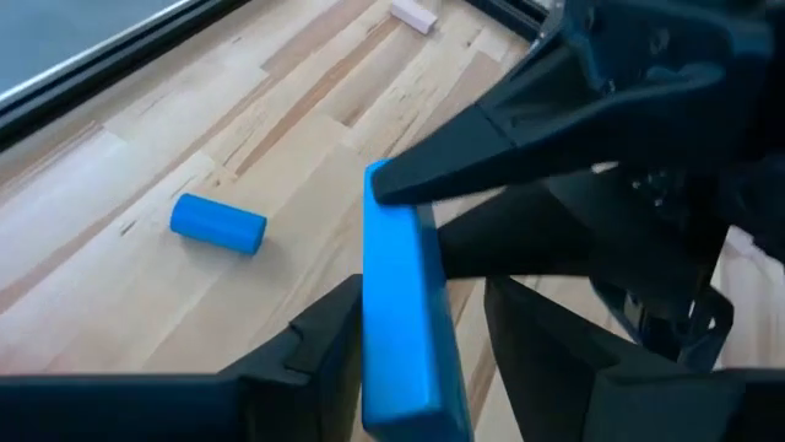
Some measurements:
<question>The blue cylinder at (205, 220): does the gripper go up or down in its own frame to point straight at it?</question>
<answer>down</answer>
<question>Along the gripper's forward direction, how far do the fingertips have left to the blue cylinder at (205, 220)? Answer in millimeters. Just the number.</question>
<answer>174</answer>
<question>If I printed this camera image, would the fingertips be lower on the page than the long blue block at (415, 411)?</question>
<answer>no</answer>
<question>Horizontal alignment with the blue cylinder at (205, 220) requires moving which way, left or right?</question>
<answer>left</answer>
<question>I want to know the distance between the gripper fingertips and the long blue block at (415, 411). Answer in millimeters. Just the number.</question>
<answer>45</answer>
